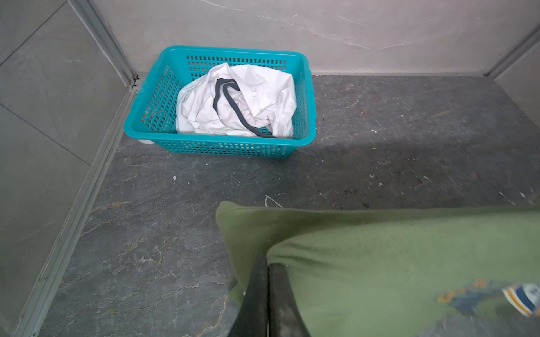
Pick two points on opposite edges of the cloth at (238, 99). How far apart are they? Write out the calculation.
Real size ≈ 30.3 cm
Opposite edges: (178, 97), (296, 102)
Size in pixels = √((296 − 178)² + (102 − 97)²) = 118 px
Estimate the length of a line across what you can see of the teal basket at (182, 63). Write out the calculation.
Real size ≈ 36.8 cm
Opposite edges: (136, 97), (315, 106)
Size in pixels = √((315 − 136)² + (106 − 97)²) = 179 px
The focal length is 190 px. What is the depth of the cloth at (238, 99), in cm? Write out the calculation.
Depth = focal length × real size ÷ size in pixels = 190 × 30.3 ÷ 118 = 48.8 cm
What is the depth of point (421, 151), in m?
0.48
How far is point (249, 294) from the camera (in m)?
0.07
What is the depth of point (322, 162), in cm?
45.2
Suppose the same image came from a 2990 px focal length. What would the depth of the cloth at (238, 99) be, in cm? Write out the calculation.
Depth = focal length × real size ÷ size in pixels = 2990 × 30.3 ÷ 118 = 767.8 cm
